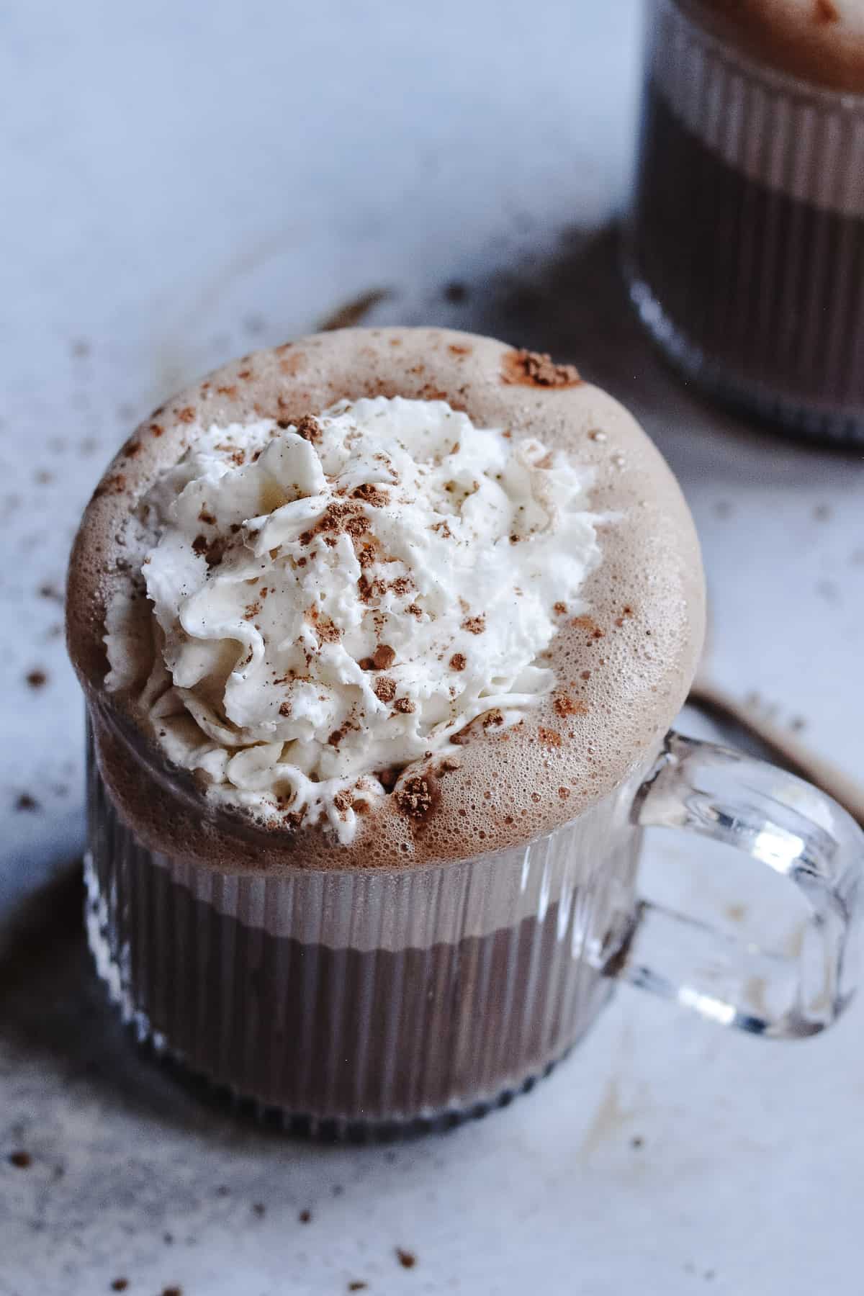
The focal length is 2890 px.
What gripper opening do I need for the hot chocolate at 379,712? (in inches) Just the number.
3.0
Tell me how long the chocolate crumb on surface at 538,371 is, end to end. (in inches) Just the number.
0.5
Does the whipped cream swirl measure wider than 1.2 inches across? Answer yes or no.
Yes.
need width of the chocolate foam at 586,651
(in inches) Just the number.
3.4
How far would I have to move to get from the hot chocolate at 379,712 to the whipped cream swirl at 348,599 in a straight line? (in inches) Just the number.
0.6
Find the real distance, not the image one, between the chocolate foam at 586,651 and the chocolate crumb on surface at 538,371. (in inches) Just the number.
2.0
